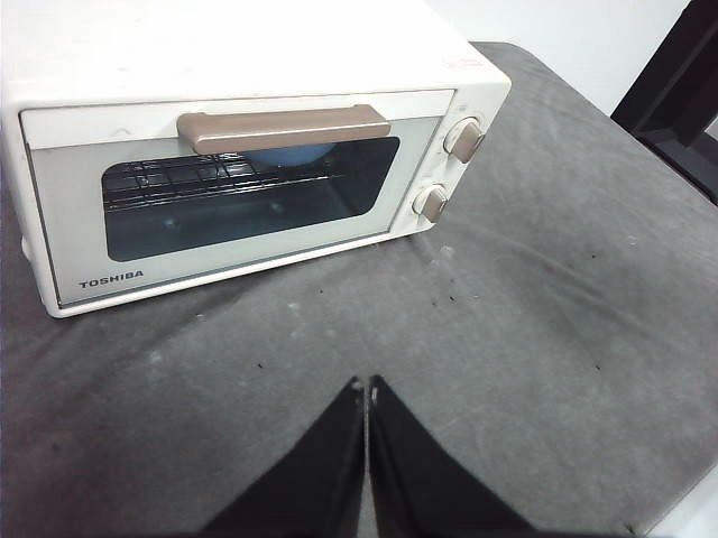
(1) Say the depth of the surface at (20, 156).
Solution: 25.7 cm
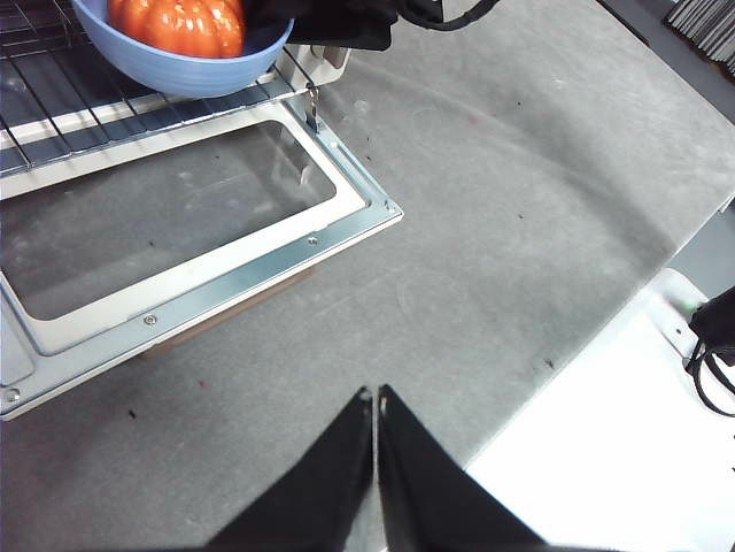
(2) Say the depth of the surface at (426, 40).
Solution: 64.5 cm
